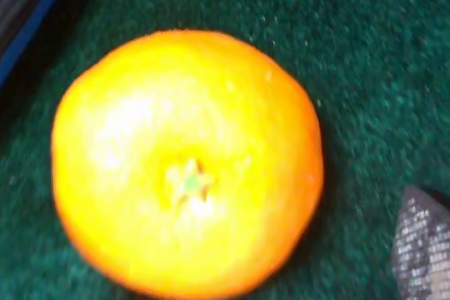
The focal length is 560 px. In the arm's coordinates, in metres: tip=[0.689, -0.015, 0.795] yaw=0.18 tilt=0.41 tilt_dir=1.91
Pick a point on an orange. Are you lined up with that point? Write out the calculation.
Orange: pixel (187, 163)
Spot straight below the gripper: (181, 219)
Offset right in the picture ≈ 0.001 m
Offset up in the picture ≈ 0.013 m
Picture right, in the arm's axes = (cos(yaw), sin(yaw)) = (cos(0.18), sin(0.18)) = (0.984, 0.179)
Picture up, in the arm's axes = (-sin(yaw), cos(yaw)) = (-0.179, 0.984)
Move = offset right × picture right + offset up × picture up = 0.001 × (0.984, 0.179) + 0.013 × (-0.179, 0.984) = (-0.001, 0.013) m
Target = tip + move = (0.689, -0.015) + (-0.001, 0.013) = (0.688, -0.002) m
Distance to move = √((-0.001)² + 0.013²) = 0.013 m
Lined up (within 0.02 m)? 0.013 < 0.02, so yes
